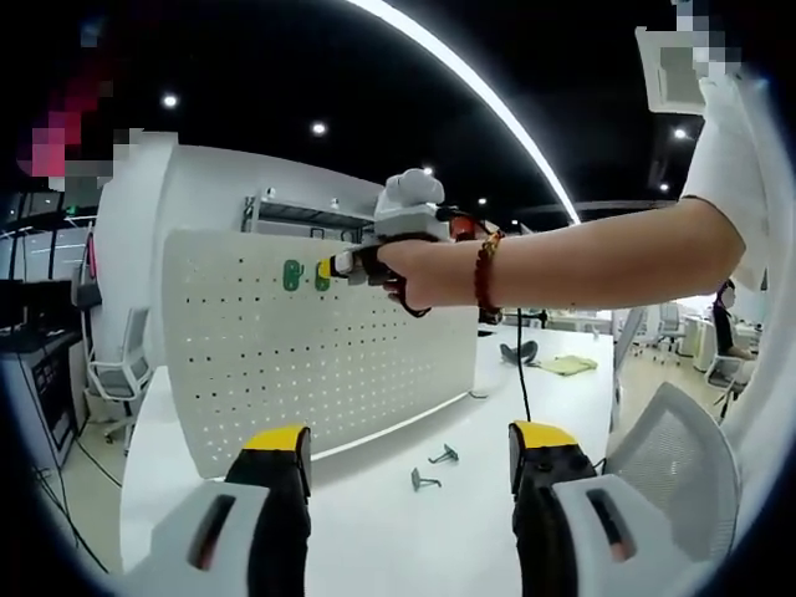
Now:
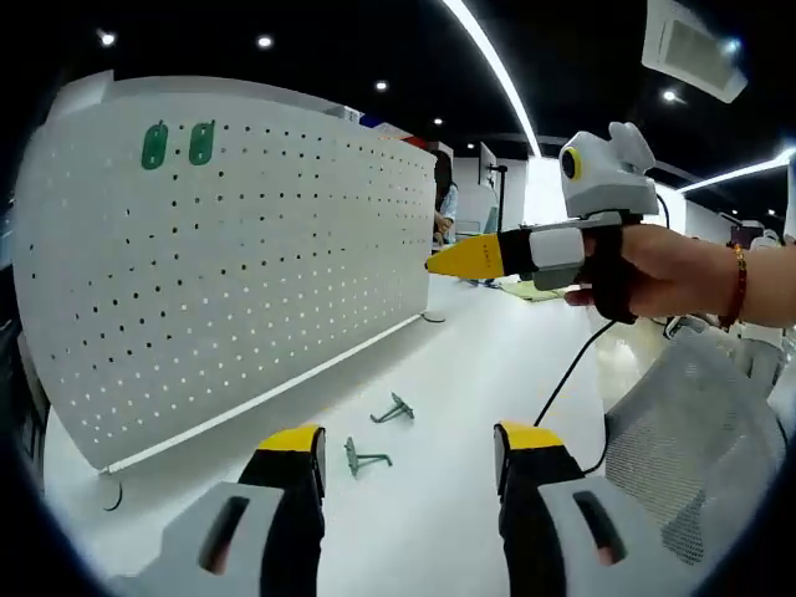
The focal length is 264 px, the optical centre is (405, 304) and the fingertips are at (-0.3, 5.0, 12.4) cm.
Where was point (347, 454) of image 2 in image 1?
[412, 478]
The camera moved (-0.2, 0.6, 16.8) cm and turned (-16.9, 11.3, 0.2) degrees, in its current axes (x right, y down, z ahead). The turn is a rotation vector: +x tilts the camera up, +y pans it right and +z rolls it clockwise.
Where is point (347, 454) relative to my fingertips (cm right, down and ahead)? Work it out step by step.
In image 1: (412, 478)
Lens distortion: too large to triangulate
Depth: about 23.3 cm
Right of the camera: about -5.9 cm
Down from the camera: about 15.3 cm
Offset = (right, down, depth) - fingertips = (-5.9, 15.3, 23.3) - (-0.3, 5.0, 12.4) = (-5.6, 10.3, 10.9) cm
Between the fingers? no
